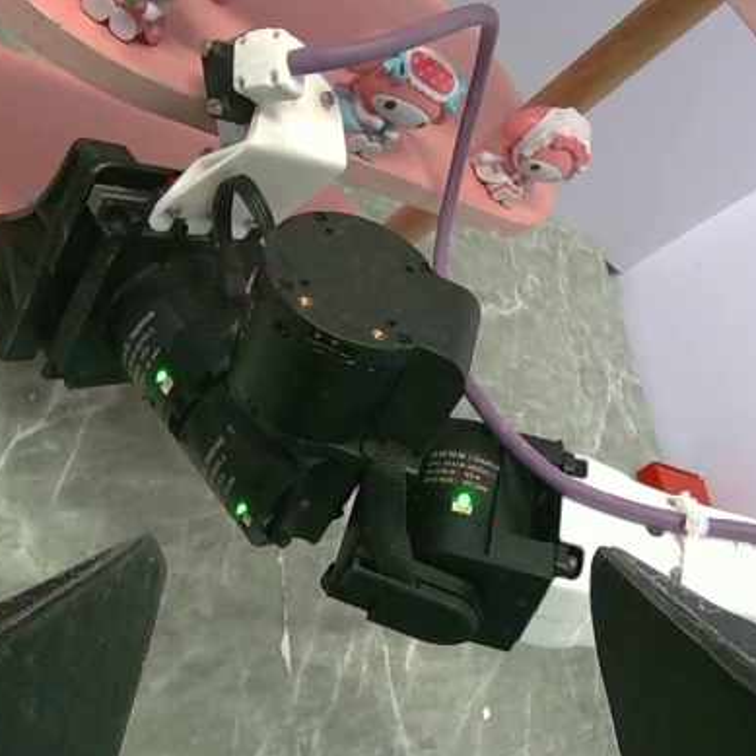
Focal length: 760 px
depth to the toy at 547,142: 399mm.
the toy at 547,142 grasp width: 41mm.
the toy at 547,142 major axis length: 65mm.
